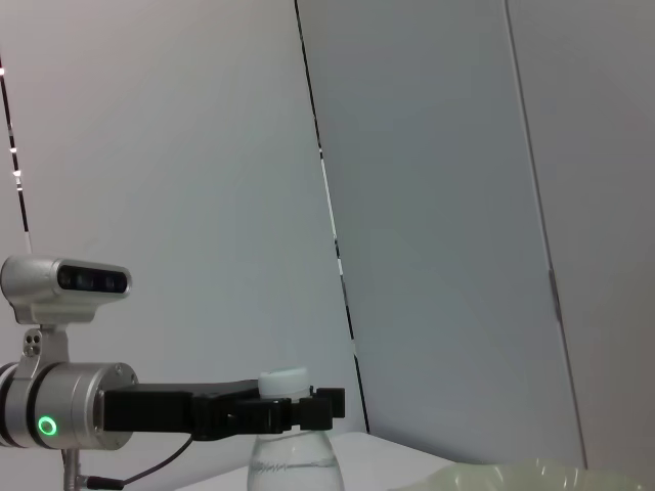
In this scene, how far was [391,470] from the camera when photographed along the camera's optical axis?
0.724 meters

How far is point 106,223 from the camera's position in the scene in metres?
0.781

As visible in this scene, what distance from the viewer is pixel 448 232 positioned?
0.688 m

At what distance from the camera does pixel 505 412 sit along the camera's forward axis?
649 mm

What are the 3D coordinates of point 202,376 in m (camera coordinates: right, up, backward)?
(-0.174, -0.171, -0.819)

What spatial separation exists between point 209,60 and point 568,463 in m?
0.662

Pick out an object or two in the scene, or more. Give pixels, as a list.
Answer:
- bottle [292,463]

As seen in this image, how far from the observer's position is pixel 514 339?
0.622 m

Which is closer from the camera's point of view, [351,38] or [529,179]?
[529,179]

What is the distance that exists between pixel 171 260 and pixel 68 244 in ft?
0.407

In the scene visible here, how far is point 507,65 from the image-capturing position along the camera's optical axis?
58.0cm

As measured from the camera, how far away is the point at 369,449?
0.810m

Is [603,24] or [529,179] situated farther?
[529,179]

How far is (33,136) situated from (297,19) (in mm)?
406

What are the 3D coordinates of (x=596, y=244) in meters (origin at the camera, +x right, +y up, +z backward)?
(0.218, 0.002, -0.522)

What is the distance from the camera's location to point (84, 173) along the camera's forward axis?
2.538ft

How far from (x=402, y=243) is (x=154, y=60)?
40.8cm
